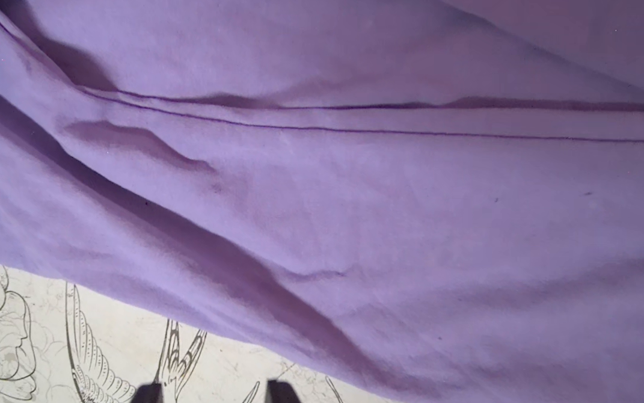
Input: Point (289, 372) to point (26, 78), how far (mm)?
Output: 193
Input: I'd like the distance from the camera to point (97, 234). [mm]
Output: 185
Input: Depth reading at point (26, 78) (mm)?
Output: 158
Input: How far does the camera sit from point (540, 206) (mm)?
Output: 201
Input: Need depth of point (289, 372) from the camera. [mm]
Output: 225
